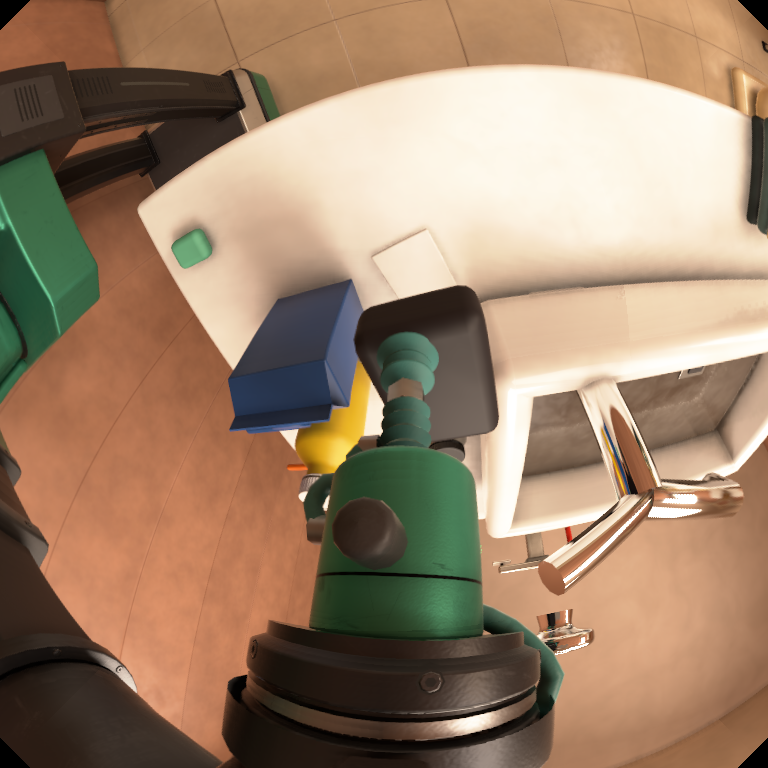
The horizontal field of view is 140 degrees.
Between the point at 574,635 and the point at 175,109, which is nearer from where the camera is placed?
the point at 574,635

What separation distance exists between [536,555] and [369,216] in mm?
618

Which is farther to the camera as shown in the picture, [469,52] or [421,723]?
[469,52]

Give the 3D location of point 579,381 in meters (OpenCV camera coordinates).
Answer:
(0.154, -0.002, 0.216)

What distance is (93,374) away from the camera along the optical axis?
0.626 meters

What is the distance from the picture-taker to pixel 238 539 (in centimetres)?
110.9

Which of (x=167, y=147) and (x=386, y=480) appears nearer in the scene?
(x=386, y=480)

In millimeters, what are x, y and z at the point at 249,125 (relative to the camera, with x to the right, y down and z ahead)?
(-376, -723, 613)

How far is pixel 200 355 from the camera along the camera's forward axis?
109.7 centimetres

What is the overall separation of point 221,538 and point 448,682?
4.300 ft

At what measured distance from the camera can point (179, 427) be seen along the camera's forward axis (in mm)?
944

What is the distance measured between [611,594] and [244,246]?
9.473 feet

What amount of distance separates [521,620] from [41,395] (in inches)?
112.40

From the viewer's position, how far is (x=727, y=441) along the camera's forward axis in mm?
369

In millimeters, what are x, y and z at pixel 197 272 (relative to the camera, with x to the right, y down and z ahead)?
(-211, -126, 297)

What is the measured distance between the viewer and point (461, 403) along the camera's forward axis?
5.56 inches

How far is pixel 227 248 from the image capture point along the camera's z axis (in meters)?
0.278

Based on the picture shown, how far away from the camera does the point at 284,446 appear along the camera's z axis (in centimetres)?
161.0

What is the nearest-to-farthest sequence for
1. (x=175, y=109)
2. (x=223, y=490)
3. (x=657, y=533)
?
(x=175, y=109), (x=223, y=490), (x=657, y=533)

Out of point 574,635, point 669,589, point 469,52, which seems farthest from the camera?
point 669,589

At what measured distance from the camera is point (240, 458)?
4.090 feet

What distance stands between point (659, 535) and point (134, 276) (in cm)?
367.8

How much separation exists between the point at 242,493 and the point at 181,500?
0.347 metres
